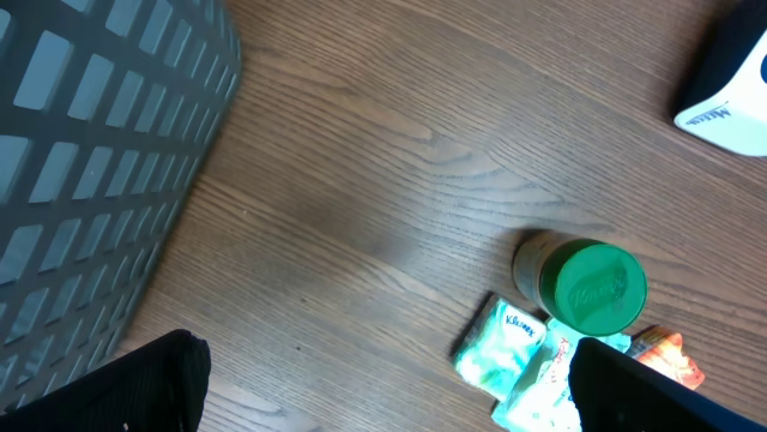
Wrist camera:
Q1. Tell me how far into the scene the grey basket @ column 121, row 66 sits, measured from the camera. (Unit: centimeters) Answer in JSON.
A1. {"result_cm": 16}

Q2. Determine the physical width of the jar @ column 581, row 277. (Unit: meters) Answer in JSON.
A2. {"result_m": 0.06}

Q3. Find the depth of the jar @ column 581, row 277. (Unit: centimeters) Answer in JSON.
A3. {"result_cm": 26}

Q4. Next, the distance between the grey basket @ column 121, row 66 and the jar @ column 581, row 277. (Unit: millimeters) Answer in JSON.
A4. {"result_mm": 286}

